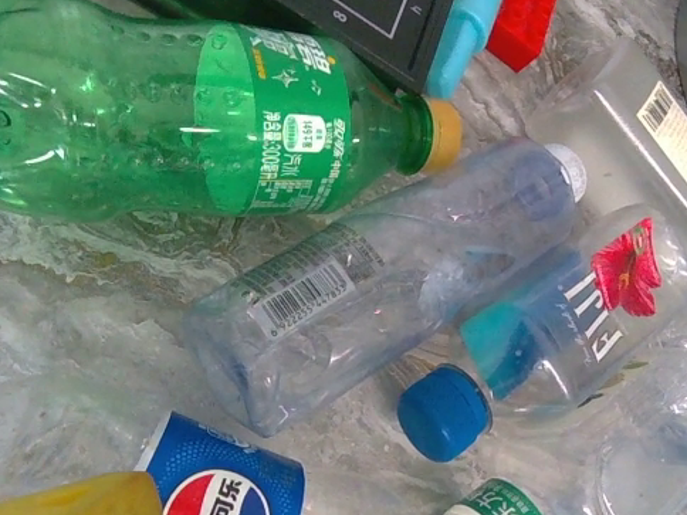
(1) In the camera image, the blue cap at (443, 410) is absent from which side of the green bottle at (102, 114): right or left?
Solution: Left
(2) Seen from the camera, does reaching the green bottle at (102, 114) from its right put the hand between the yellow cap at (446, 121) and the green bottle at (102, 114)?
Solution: Yes
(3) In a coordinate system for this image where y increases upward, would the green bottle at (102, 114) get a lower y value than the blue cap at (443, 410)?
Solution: No
